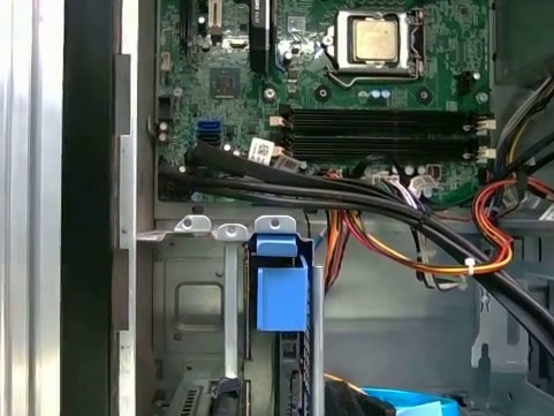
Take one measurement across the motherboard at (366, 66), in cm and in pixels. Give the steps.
Physical span ≈ 24.3 cm
Endpoints: (158, 62), (489, 69)
Span in pixels = √((489 − 158)² + (69 − 62)²) = 331 px
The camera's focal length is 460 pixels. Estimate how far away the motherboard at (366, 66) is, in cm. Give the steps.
Distance from the camera = focal length × physical span ÷ span in pixels = 460 × 24.3 ÷ 331 = 33.8 cm
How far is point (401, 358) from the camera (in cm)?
34.5
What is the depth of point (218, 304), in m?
0.340
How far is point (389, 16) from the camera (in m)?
0.329
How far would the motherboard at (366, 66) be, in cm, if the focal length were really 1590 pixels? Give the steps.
Distance from the camera = focal length × physical span ÷ span in pixels = 1590 × 24.3 ÷ 331 = 116.7 cm
